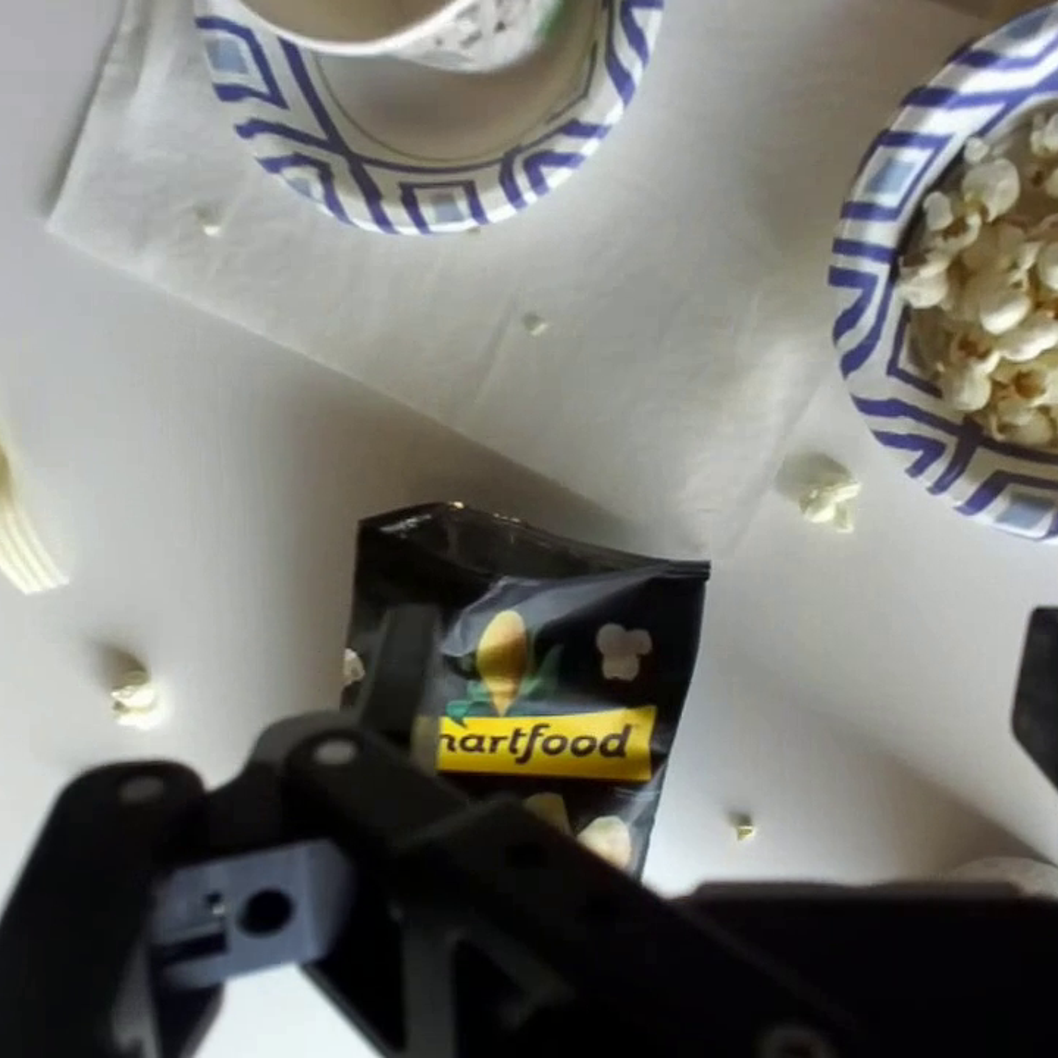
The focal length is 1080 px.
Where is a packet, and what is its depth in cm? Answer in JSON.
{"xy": [525, 629], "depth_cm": 34.6}
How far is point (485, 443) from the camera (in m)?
0.381
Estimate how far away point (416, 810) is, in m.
0.105
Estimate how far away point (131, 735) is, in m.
0.446
